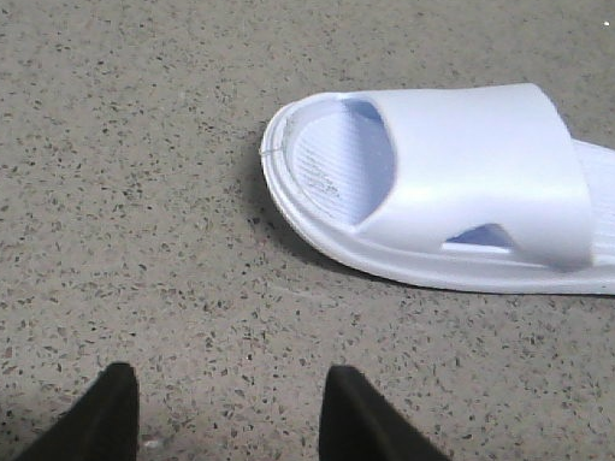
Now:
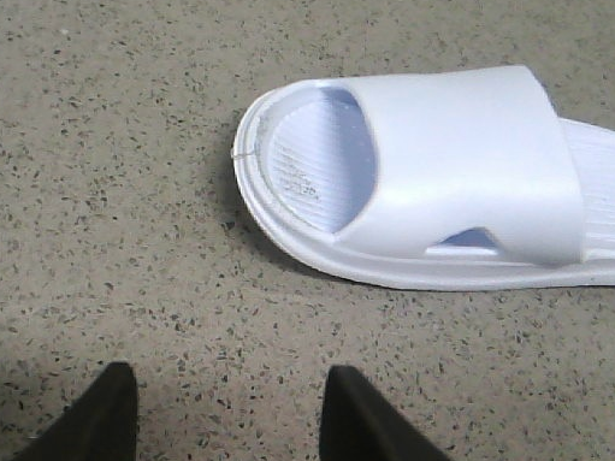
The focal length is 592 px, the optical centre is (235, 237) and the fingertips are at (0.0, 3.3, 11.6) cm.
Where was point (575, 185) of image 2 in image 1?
[583, 190]
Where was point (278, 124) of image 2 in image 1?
[303, 129]
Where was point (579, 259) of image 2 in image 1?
[589, 260]
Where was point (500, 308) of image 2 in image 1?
[514, 311]
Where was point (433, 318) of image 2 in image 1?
[449, 316]
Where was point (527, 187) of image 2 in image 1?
[537, 188]
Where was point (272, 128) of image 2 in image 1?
[297, 131]
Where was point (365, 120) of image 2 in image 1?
[384, 126]
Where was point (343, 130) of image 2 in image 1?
[363, 140]
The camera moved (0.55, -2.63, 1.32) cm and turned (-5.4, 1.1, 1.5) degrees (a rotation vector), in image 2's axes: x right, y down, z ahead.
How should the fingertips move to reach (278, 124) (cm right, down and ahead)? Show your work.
Match in image 1: (303, 129)
Lens distortion: small
With the camera's turn undone = (303, 129) rotated by (5.4, -1.1, -1.5) degrees = (289, 69)
Parallax in y = 69 - 124 = -55 px
Pixels from centre = 69 - 237 = -168 px
Depth = (focal length * move down - pixels from centre * move ahead) / parallax = (592 * (-2.63) - (-168) * 1.32) / (-55) = (-1556.96 - (-221.76)) / (-55) = -1335.2 / (-55) = 24.3 cm
Right of the camera = (x - centre x) * depth / focal length = (278 - 235) * 24.3 / 592 = 1.8 cm
Down from the camera = (y - centre y) * depth / focal length = (124 - 237) * 24.3 / 592 = -4.6 cm
Offset = (right, down, depth) - fingertips = (1.8, -4.6, 24.3) - (0.0, 3.3, 11.6) = (1.8, -7.9, 12.7) cm
Is that point where the fingertips would close? no
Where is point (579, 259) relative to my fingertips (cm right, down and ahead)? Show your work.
Match in image 1: (589, 260)
Lens distortion: small
With the camera's turn undone = (589, 260) rotated by (5.4, -1.1, -1.5) degrees = (574, 195)
Parallax in y = 195 - 259 = -64 px
Pixels from centre = 195 - 237 = -42 px
Depth = (focal length * move down - pixels from centre * move ahead) / parallax = (592 * (-2.63) - (-42) * 1.32) / (-64) = (-1556.96 - (-55.44)) / (-64) = -1501.52 / (-64) = 23.5 cm
Right of the camera ≈ 13.5 cm
Down from the camera ≈ 0.9 cm
Offset = (right, down, depth) - fingertips = (13.5, 0.9, 23.5) - (0.0, 3.3, 11.6) = (13.5, -2.4, 11.9) cm
Is that point where the fingertips would close? no
